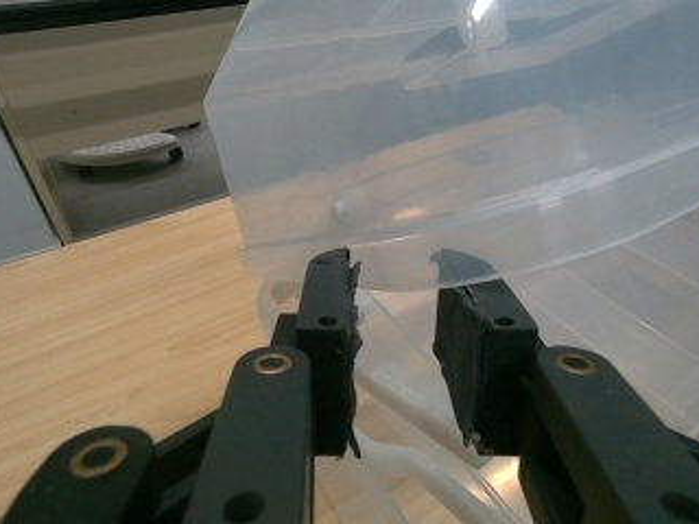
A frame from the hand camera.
1. How far away from the viewer does the point at 134,217 sit? No need to be exact. Don't use digits.
One thousand five hundred sixty-eight millimetres
2. Depth of the point at 232,335 from the viewer? No need to be exact. Don't use digits.
Three hundred forty-six millimetres
3. how far past the point at 18,324 is the point at 195,127, depth-wise
No need to be exact. Don't use digits.
One thousand seven hundred seventy-eight millimetres
4. At what distance from the camera does the point at 486,282 appear? No need to be exact. Don't use digits.
Ninety millimetres
5. Between the point at 3,260 and the point at 232,361, which is further from where the shot was taken?
The point at 3,260
